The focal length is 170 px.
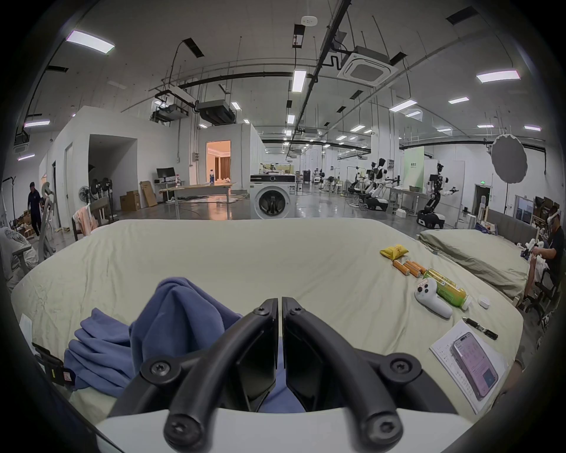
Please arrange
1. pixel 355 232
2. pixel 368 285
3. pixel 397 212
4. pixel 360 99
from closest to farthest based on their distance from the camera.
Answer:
1. pixel 368 285
2. pixel 355 232
3. pixel 397 212
4. pixel 360 99

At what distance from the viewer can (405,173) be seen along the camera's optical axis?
4444mm

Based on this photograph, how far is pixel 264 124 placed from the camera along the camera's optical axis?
26.163 feet

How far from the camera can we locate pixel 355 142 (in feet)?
24.674

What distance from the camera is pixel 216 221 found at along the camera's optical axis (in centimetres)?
95.7

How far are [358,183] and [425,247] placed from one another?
25.342 ft

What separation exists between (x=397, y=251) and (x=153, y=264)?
2.874 ft

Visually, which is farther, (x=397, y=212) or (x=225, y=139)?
(x=225, y=139)

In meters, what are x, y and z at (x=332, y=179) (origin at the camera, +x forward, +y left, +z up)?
(7.483, -2.316, 2.224)

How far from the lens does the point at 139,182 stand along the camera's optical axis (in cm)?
401.3

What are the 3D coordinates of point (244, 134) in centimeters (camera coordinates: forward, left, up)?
(621.4, 160.3, 384.3)

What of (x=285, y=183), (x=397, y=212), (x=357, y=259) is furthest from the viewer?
(x=397, y=212)

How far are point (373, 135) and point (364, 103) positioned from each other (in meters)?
1.622

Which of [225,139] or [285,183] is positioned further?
[225,139]

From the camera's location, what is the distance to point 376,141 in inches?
228.45

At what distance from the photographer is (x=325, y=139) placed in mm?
7706

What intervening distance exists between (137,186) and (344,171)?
28.299ft

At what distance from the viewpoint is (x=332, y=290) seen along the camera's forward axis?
1.294 ft

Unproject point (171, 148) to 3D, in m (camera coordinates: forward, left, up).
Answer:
(5.381, 4.556, 3.194)

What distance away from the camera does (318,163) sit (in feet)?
24.953

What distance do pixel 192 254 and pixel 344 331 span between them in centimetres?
53.2

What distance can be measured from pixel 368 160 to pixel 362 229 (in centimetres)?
814.9

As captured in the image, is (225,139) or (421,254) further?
(225,139)
